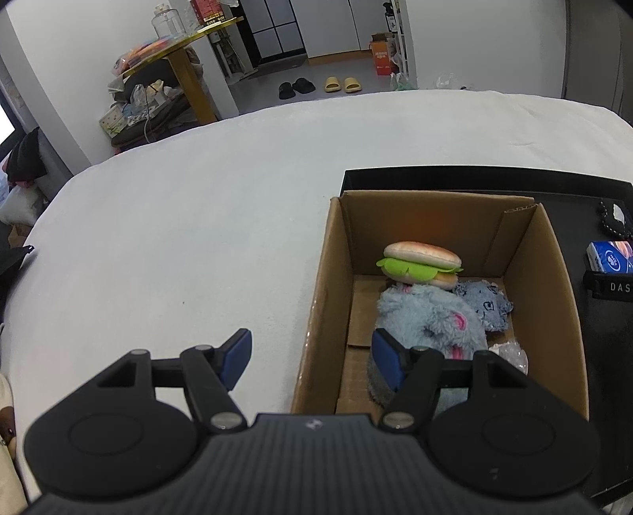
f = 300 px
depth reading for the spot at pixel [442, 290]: 182 mm.
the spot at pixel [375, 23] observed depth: 1824 mm.
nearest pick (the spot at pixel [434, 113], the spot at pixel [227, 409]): The spot at pixel [227, 409].
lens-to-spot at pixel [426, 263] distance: 184 mm.
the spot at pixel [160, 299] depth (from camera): 334 mm.
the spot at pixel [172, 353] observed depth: 280 mm.
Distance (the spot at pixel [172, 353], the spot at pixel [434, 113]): 550 mm.
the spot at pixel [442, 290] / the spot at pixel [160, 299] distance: 319 mm.
